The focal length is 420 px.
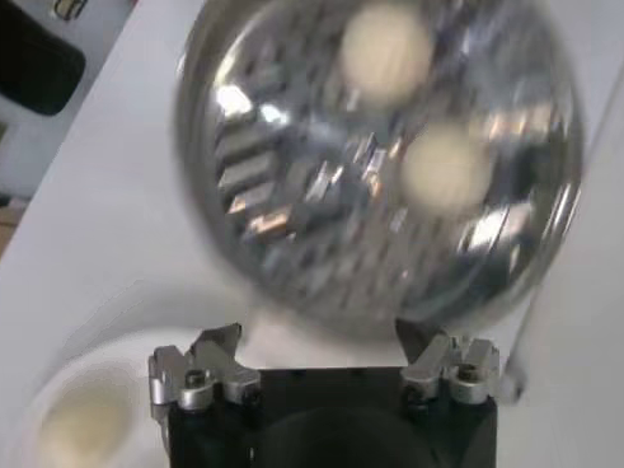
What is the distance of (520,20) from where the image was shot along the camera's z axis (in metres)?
0.32

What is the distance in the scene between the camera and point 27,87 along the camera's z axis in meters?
0.87

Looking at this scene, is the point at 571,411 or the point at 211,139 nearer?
the point at 211,139

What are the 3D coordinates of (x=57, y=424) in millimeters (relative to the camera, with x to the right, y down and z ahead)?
(-256, 191, 418)

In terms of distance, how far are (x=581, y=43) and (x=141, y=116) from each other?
1.846 ft

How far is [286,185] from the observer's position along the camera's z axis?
1.117 ft

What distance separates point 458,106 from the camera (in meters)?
0.35

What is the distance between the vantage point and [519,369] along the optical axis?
525 mm

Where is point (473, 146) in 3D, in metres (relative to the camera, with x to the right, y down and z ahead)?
(0.133, -0.071, 0.347)

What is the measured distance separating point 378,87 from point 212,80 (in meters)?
0.13

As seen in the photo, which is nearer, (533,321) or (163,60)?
(163,60)

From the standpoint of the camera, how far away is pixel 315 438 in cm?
12.1

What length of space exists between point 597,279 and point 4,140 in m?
1.15

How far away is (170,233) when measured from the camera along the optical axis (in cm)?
46.4

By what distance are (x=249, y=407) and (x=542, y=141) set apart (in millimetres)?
305

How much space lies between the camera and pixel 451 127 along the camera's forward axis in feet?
1.14

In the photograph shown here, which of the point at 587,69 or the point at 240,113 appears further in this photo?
the point at 587,69
